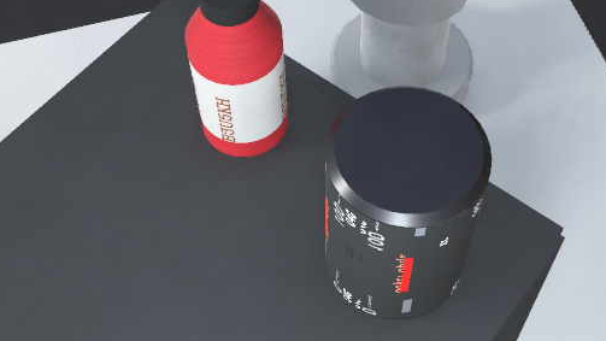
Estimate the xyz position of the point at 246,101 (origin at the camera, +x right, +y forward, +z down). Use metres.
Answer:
(-0.030, 0.490, -0.037)

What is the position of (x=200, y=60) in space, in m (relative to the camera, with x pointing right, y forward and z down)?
(-0.052, 0.469, -0.056)

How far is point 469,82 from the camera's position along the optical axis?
87.6 cm

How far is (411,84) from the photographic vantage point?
862mm

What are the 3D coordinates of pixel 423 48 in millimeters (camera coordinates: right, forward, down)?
(107, 819, -109)

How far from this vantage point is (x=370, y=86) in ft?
2.855

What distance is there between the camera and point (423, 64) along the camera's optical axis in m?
0.839

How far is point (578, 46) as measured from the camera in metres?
0.933

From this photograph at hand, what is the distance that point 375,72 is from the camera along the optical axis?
0.863 meters

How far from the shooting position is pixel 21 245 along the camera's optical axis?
51.0 centimetres

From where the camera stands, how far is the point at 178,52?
577mm

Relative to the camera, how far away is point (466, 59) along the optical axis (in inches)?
34.80
